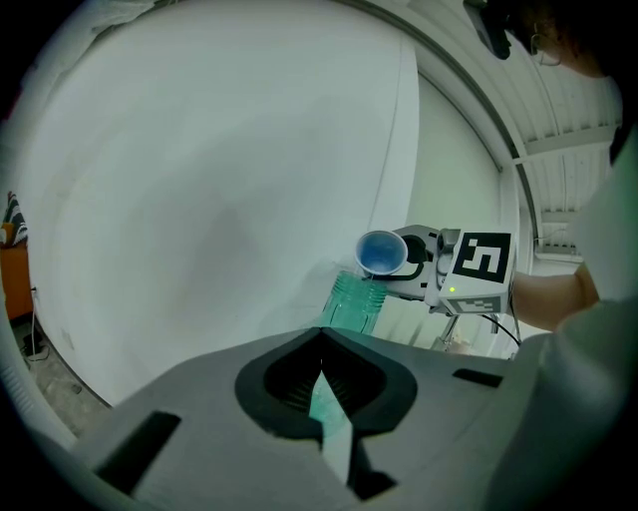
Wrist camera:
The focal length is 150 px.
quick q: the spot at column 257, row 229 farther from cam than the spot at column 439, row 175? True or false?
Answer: False.
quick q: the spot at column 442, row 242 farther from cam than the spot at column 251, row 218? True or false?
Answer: False.
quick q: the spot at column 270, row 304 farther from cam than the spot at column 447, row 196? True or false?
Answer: False.
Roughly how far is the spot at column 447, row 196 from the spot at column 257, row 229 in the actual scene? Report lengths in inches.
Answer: It's about 30.2 inches.
